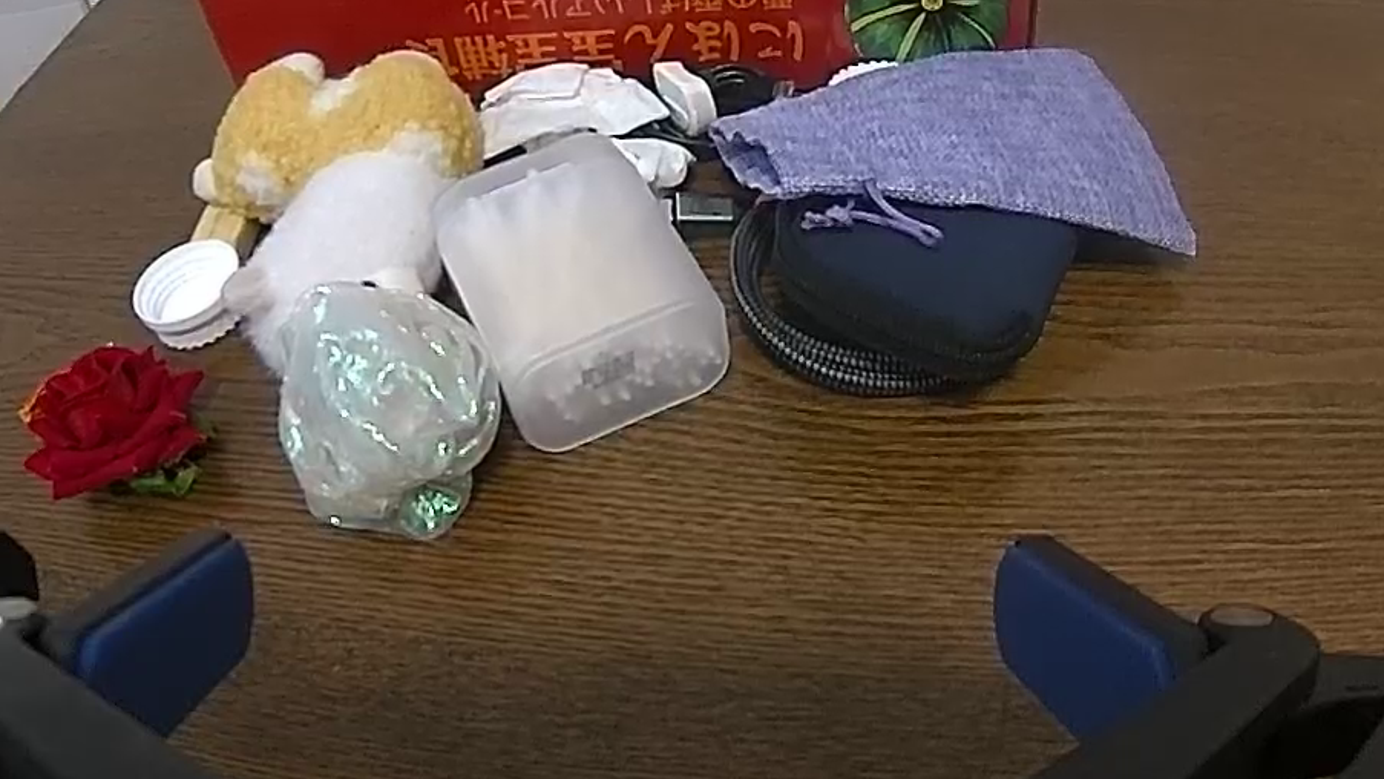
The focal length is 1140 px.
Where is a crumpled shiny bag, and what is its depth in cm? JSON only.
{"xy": [390, 402], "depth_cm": 28.1}
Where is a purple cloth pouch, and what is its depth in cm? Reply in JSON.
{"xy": [964, 141], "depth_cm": 31.6}
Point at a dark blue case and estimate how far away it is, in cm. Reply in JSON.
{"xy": [918, 287], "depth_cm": 27.8}
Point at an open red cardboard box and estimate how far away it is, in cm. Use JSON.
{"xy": [627, 3], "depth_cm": 40.8}
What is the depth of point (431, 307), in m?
0.301
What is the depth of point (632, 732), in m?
0.259
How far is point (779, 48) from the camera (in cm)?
41.2
